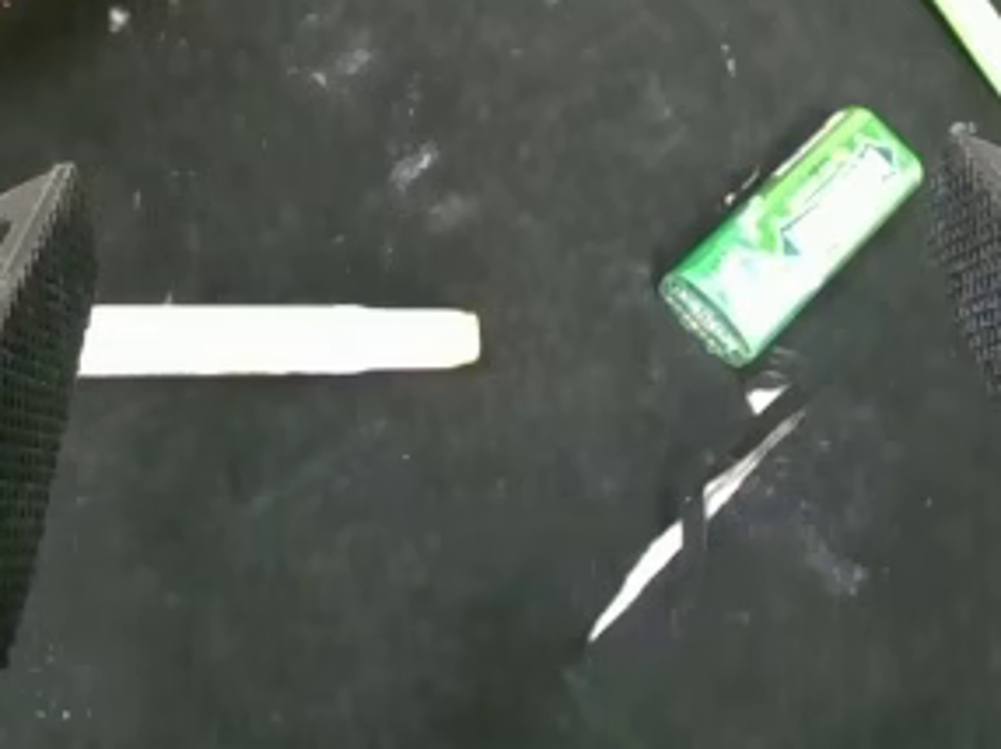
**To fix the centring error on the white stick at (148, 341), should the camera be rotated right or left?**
left

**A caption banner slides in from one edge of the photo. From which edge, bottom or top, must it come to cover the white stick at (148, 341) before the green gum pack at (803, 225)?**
bottom

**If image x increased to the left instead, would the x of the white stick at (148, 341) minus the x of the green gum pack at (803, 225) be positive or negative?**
positive

